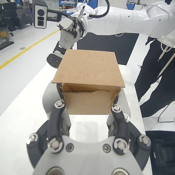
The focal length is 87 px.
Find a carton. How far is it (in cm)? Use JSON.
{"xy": [87, 69], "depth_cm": 11.3}
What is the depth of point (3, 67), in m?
1.615
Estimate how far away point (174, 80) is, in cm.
58.9
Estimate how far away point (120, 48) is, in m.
1.094
